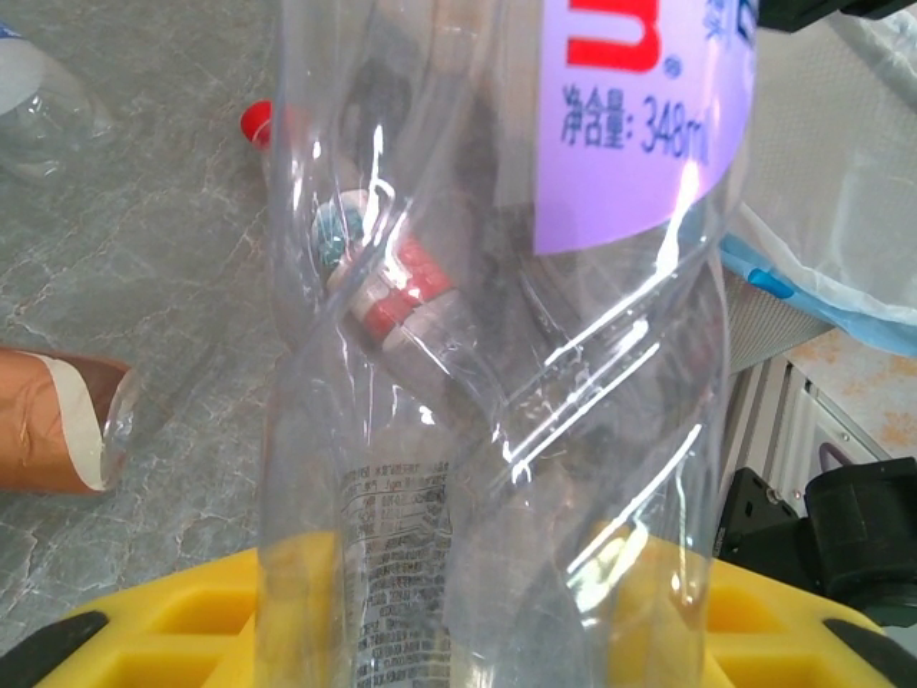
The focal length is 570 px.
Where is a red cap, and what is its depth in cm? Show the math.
Position in the image: (255, 118)
Edge pixels: (254, 143), (257, 102)
Span in the image = √((257 - 254)² + (143 - 102)²) = 41 px
Actual span ≈ 2.8 cm
Distance from the camera = focal length × actual span / span in the image = 570 × 2.8 / 41 = 38.9 cm
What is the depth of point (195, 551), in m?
0.272
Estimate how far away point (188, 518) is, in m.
0.277
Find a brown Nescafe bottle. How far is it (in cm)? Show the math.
Position in the image: (68, 404)
Edge pixels: (64, 492), (70, 355)
Span in the image = √((70 - 64)² + (492 - 355)²) = 137 px
Actual span ≈ 5.6 cm
Distance from the camera = focal length × actual span / span in the image = 570 × 5.6 / 137 = 23.3 cm
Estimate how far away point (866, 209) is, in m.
0.301
